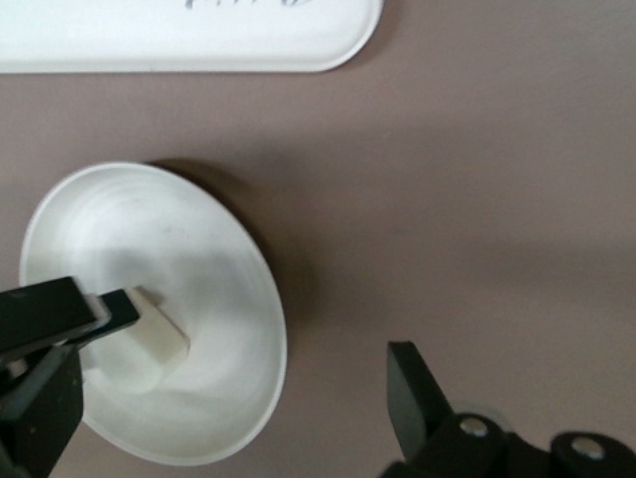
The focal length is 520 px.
Query: What three-part shift, in the hand's frame, reaches the plate near column 118, row 224 in centimeters?
Result: Left by 8.5 cm, up by 0.0 cm and forward by 17.3 cm
